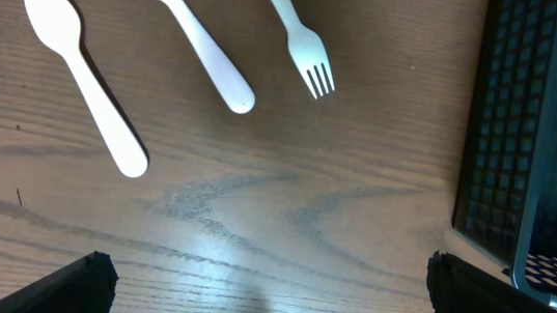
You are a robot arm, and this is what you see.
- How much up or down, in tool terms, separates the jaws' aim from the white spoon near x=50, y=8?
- Up 59 millimetres.
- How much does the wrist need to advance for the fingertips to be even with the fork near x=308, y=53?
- About 197 millimetres.
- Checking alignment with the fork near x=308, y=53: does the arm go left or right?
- Right.
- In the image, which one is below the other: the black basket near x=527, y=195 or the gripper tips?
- The gripper tips.
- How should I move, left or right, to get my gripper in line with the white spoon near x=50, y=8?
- Left.
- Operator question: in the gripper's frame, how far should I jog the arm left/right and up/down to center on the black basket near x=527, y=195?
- Right 152 millimetres / down 36 millimetres.
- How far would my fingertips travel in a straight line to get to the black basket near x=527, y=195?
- About 183 millimetres.
